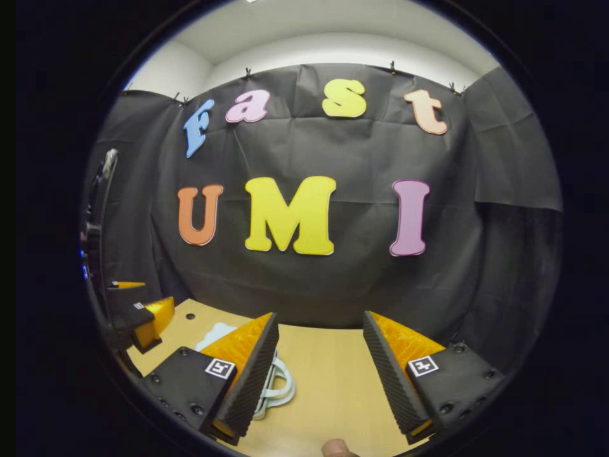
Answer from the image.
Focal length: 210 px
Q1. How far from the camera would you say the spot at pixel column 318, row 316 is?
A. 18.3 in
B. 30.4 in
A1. B

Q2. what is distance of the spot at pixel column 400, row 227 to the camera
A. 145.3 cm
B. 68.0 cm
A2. B

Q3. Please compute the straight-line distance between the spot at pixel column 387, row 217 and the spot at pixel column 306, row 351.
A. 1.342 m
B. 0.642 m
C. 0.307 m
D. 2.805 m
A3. B

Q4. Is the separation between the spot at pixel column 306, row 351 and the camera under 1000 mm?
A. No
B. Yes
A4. B

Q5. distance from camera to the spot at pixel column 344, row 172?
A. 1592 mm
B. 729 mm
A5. B

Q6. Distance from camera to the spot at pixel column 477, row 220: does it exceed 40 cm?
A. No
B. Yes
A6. B

